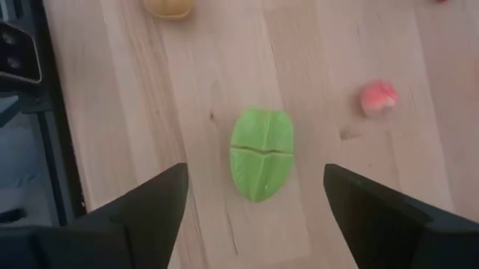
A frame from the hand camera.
What is the current distance between the fingertips and the green ridged fruit at (x=260, y=152)?
a. 0.123 m b. 0.039 m c. 0.219 m d. 0.069 m
=> d. 0.069 m
